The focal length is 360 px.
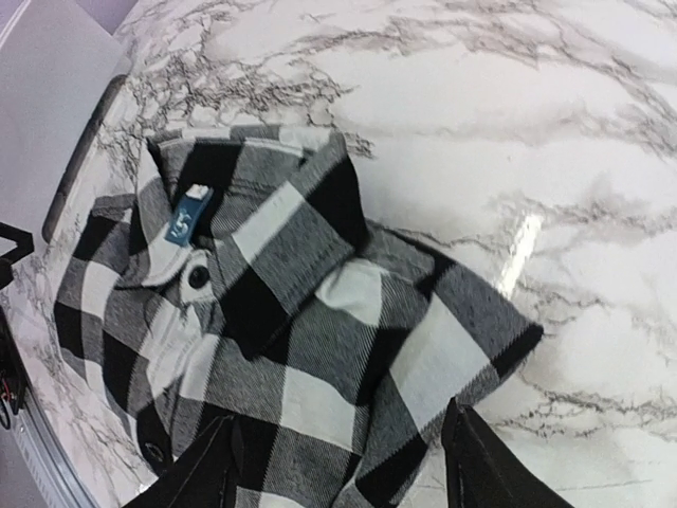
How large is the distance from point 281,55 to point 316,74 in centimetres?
4.7

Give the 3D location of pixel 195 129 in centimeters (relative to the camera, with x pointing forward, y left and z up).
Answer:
(28.6, 11.5, 10.4)

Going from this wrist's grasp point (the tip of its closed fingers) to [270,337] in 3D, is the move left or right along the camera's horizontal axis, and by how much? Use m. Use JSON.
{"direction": "left", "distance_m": 0.026}

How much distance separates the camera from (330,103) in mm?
234

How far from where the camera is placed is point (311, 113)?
23.8cm

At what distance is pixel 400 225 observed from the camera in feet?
0.640

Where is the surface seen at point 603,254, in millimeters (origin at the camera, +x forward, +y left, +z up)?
(147, -137, -2)

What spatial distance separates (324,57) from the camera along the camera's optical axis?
0.248 meters

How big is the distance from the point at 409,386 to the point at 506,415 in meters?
0.060

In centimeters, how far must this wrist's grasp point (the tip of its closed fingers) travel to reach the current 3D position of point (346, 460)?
6.8

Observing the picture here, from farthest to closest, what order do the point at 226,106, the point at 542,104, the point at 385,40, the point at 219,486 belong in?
the point at 226,106 > the point at 385,40 > the point at 542,104 > the point at 219,486

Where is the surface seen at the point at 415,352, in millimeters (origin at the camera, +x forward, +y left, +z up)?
(142, -35, -41)

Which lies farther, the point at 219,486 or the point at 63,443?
the point at 63,443

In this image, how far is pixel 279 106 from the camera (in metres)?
0.252

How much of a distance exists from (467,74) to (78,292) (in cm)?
29.0

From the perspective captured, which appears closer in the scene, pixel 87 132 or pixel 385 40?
pixel 385 40

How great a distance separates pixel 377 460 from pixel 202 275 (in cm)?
12.2

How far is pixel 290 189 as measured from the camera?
6.01 inches

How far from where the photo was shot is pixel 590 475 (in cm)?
12.3

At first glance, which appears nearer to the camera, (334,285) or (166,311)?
(334,285)

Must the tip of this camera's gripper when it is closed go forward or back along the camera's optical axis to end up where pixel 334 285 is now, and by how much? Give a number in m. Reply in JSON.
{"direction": "forward", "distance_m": 0.048}

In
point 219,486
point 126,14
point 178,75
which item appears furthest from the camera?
point 126,14

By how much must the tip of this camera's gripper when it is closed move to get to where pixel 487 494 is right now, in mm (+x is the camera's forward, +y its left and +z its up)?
(-28, -35, -4)

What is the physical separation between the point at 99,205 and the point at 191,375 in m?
0.166

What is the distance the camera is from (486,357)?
0.424 feet

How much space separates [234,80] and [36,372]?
0.406 meters

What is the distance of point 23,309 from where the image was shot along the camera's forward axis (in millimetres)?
374
